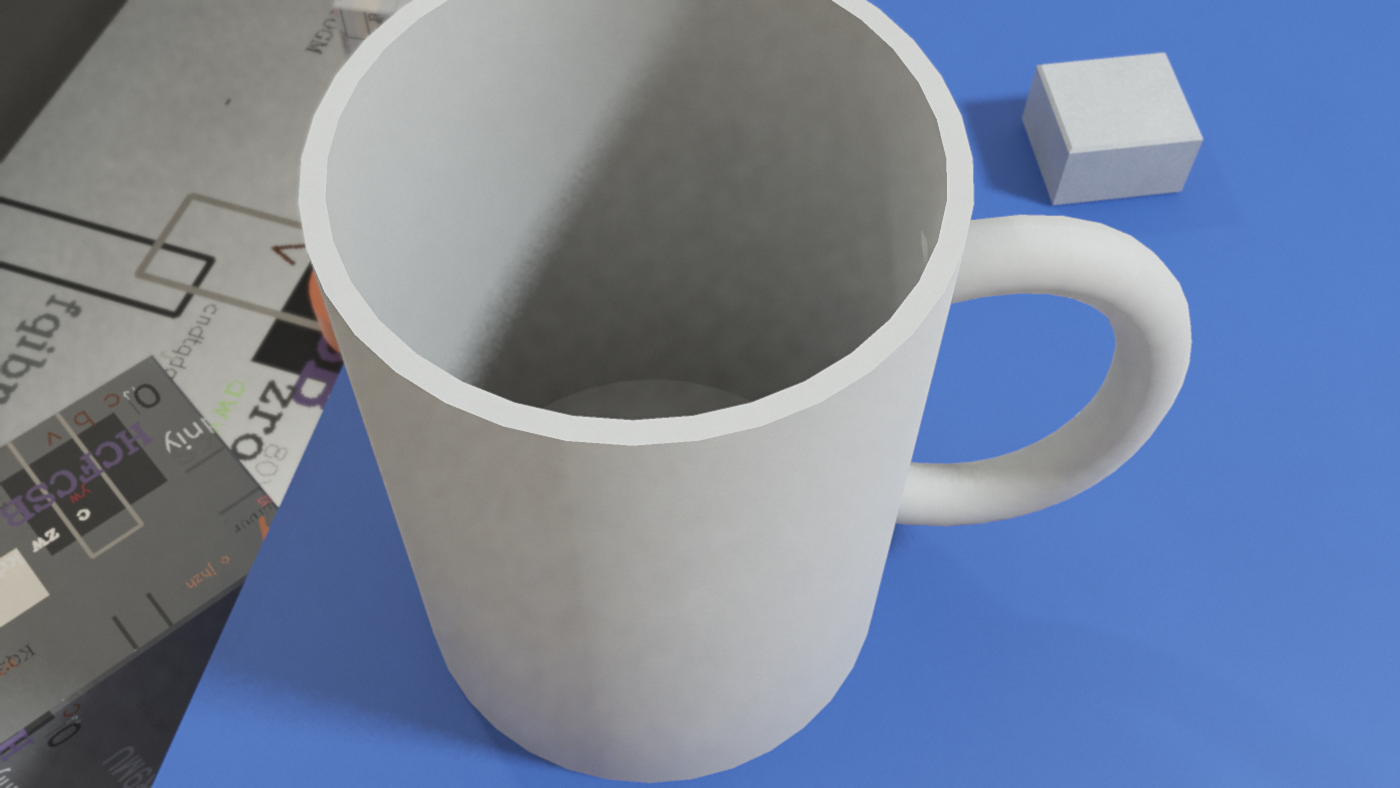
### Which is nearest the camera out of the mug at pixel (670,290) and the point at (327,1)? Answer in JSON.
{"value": "mug at pixel (670,290)"}

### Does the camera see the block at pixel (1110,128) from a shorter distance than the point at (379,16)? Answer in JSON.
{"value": true}

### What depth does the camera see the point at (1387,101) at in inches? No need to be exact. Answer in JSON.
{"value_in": 13}

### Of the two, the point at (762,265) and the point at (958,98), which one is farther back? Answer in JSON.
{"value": "point at (958,98)"}

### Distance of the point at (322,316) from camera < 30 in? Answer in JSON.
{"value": true}

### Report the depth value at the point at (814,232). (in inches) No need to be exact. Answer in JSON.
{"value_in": 9}

